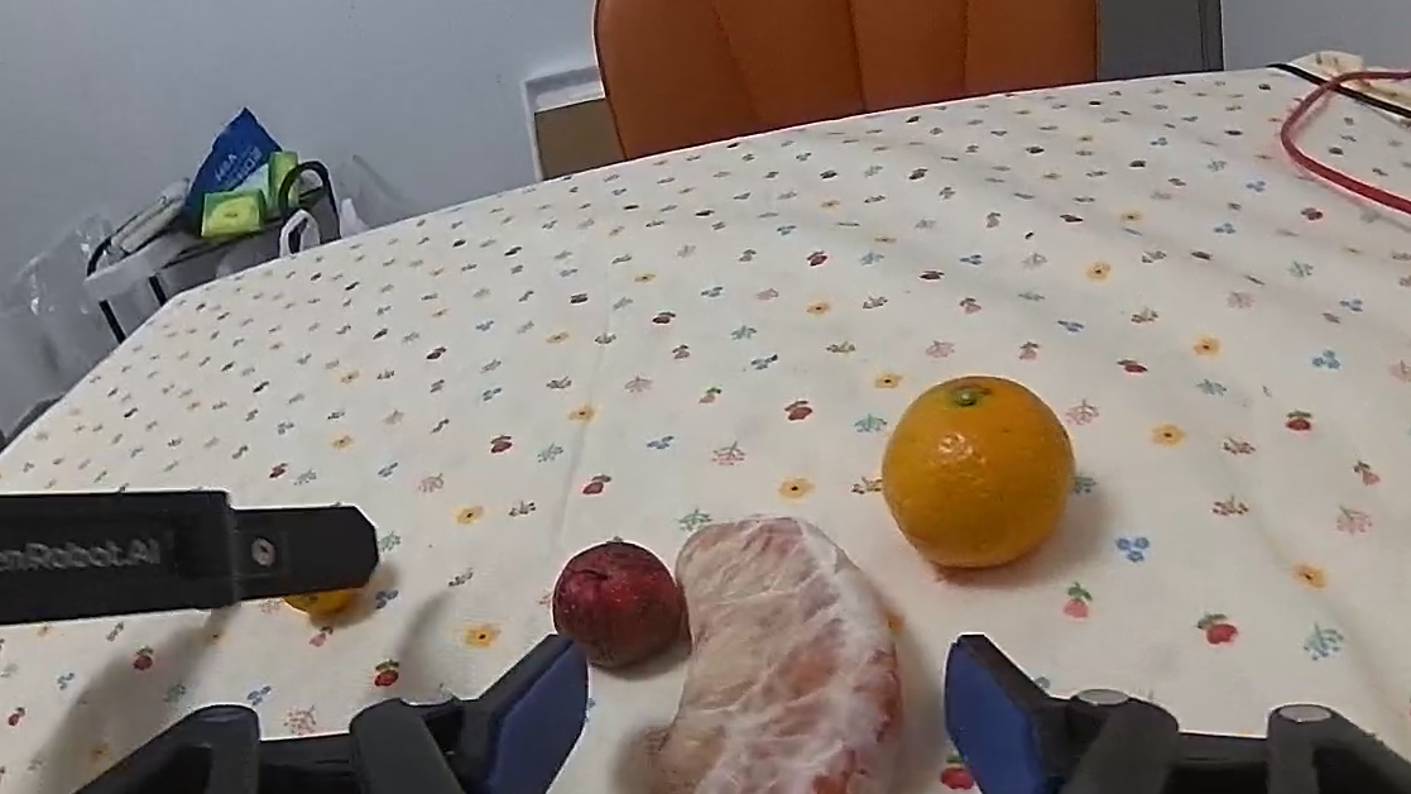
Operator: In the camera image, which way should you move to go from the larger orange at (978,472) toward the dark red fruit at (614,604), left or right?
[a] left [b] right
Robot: a
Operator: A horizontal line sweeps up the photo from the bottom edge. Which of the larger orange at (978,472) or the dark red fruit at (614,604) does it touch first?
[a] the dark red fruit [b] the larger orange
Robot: a
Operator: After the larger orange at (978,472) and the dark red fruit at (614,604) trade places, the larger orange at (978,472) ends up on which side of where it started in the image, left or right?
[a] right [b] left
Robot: b
